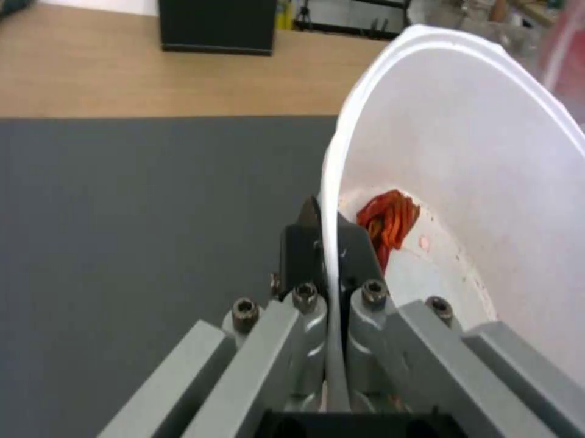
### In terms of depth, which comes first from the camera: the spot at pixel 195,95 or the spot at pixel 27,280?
The spot at pixel 27,280

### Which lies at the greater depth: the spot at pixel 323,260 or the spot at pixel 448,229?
The spot at pixel 448,229

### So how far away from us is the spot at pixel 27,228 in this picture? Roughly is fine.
About 28cm

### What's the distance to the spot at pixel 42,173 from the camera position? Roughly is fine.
About 31cm

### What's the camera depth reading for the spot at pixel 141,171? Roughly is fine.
About 34cm

